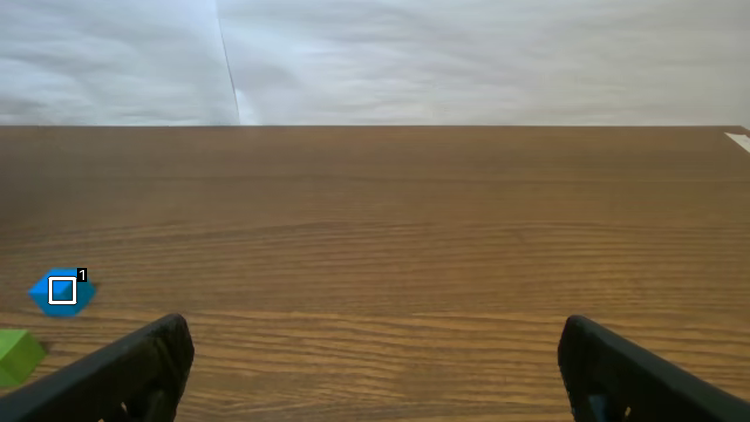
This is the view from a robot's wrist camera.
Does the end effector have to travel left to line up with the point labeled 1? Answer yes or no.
yes
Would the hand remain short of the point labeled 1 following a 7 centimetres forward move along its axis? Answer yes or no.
yes
